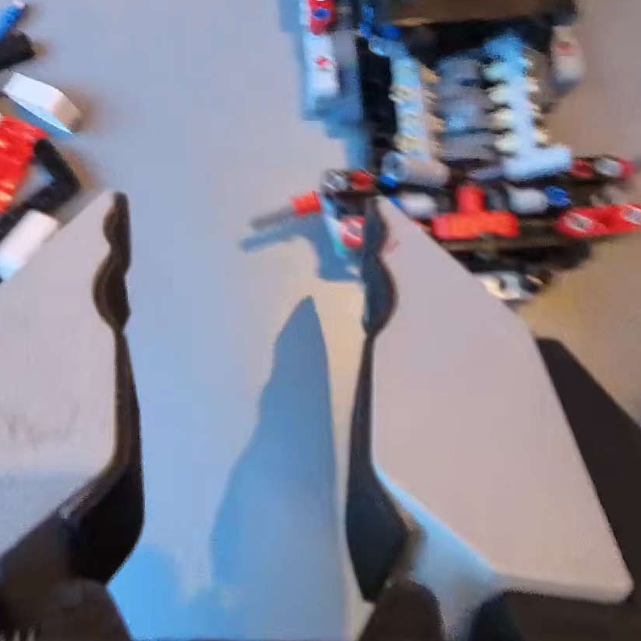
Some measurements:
Query: Which is closest to the camera between point column 444, row 436 and point column 531, row 298?
Result: Point column 444, row 436.
Query: Who is nearer to the camera, point column 216, row 166 or point column 600, row 440?
Result: Point column 600, row 440.
Query: how far away is point column 599, row 313 from the camera in this shot
Report lengths in cm. Don't use digits.
Result: Twenty-one centimetres.
Query: Would you say point column 10, row 534 or point column 19, row 207 is farther from the camera?
Result: Point column 19, row 207.
Query: Q: distance between point column 216, row 166 and point column 600, row 440 in cm? Don't use digits.
Result: Sixteen centimetres.
Query: need distance point column 10, row 534 to point column 444, row 436
Report lengths in cm. Don't use digits.
Result: Five centimetres.
Query: Straight-line distance, point column 19, row 207 to point column 531, row 298 in cm? Don't use digits.
Result: Seventeen centimetres.
